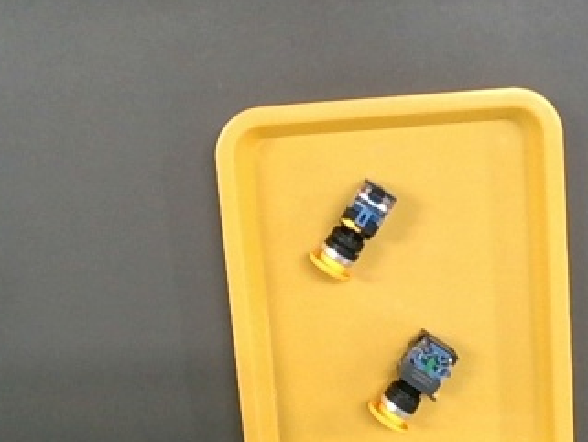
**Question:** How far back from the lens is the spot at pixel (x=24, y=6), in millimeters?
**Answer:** 587 millimeters

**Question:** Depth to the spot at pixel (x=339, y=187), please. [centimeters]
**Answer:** 57.7 centimeters

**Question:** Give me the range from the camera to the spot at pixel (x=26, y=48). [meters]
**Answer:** 0.591 meters

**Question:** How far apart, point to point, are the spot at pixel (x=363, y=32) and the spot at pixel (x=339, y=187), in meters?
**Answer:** 0.125 meters

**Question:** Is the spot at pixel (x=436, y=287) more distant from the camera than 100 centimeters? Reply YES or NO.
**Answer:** NO

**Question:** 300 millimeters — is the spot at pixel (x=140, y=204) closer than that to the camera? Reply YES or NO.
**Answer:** NO

